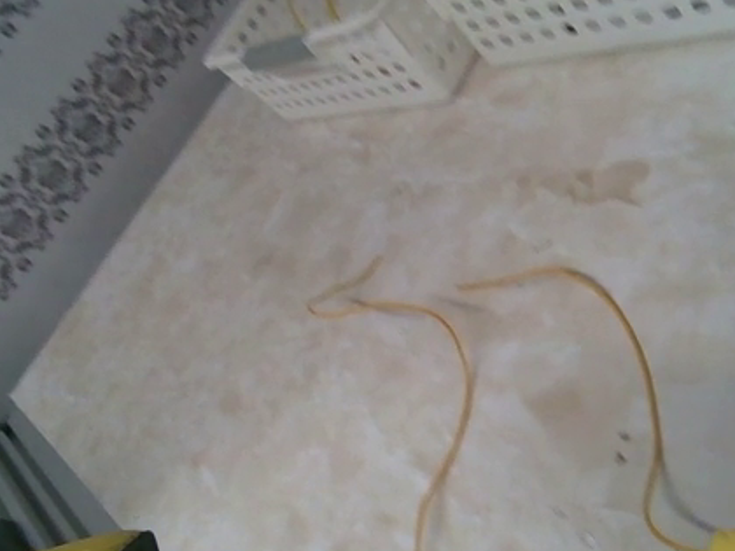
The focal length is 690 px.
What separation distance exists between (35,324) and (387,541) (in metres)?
0.56

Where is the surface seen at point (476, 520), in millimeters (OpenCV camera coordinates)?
(44, 99, 270)

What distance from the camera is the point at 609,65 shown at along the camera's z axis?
0.37 meters

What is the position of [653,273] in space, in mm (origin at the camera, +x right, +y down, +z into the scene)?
(120, -1, 279)

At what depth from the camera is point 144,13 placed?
29.53 inches

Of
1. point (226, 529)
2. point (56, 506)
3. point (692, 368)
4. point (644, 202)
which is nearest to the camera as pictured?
point (692, 368)

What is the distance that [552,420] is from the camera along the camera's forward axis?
0.27 m

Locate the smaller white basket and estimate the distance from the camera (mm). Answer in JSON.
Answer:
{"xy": [322, 72], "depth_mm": 473}

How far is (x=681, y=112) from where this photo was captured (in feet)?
1.04

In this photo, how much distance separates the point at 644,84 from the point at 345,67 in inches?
7.76

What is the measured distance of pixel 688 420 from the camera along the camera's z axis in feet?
0.77

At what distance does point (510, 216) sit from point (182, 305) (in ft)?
0.94

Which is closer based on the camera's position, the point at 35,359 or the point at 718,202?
the point at 718,202

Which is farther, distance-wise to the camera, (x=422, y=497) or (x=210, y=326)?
(x=210, y=326)

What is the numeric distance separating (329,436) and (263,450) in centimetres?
4.9

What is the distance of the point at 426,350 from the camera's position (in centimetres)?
34.1

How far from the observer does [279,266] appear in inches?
18.74

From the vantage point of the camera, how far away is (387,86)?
46.0 cm
